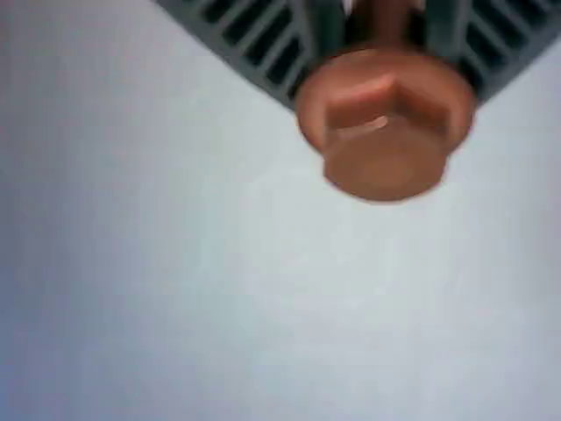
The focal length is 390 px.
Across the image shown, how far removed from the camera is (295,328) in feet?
0.993

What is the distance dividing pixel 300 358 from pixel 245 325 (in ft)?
0.156

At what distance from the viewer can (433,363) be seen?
0.951 feet

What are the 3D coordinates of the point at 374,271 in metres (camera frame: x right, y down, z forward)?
(0.074, 0.048, 0.310)

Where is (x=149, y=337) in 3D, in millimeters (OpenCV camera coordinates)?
(-101, 98, 308)

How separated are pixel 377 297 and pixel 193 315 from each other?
0.144 meters

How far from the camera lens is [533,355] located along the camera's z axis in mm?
287

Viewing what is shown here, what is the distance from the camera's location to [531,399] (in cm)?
27.9

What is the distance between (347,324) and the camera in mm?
301

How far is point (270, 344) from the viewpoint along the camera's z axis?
0.301 meters

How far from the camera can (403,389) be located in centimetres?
28.6

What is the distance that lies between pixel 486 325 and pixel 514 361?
0.030 m

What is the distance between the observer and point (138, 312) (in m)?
0.312

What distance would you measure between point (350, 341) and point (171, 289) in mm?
145
